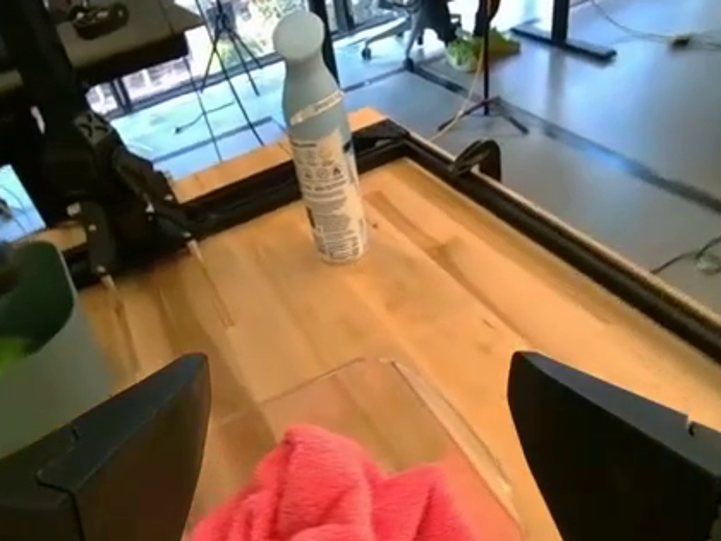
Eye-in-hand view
depth from camera for point 596,210
(Unit: m)

2.06 m

depth from camera for point 598,318
(Unit: m)

0.50 m

depth from camera for point 177,509
(Unit: m)

0.09 m

depth from camera for point 718,78
(Unit: m)

2.69 m

depth from camera for point 229,31
(Unit: m)

3.42 m

